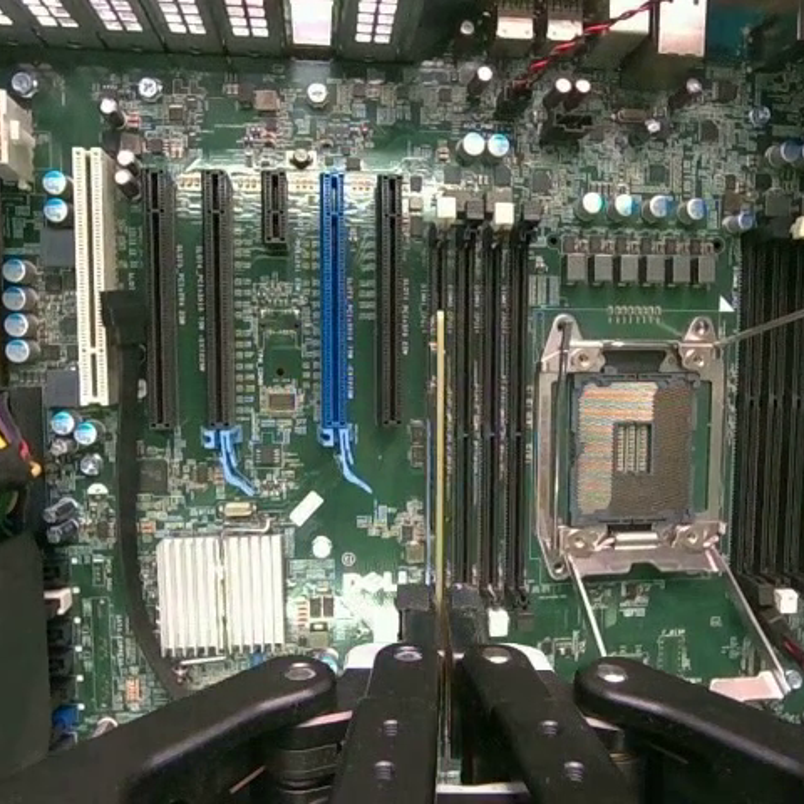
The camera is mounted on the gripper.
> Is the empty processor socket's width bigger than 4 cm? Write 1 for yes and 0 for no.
1
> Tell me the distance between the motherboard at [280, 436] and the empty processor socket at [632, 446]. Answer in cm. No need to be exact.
14 cm.
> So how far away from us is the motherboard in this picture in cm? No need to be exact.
24 cm.
